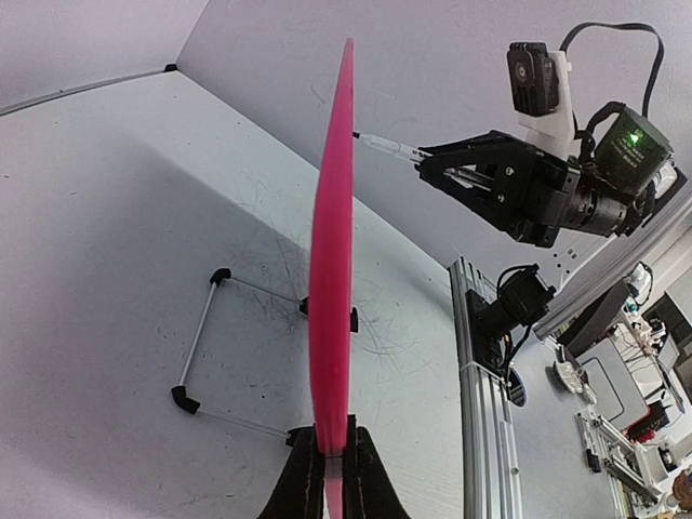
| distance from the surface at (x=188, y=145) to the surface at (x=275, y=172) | 0.151 m. |
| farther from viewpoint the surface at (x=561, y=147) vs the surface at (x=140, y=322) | The surface at (x=140, y=322). |
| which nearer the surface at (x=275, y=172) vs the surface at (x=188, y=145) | The surface at (x=188, y=145). |
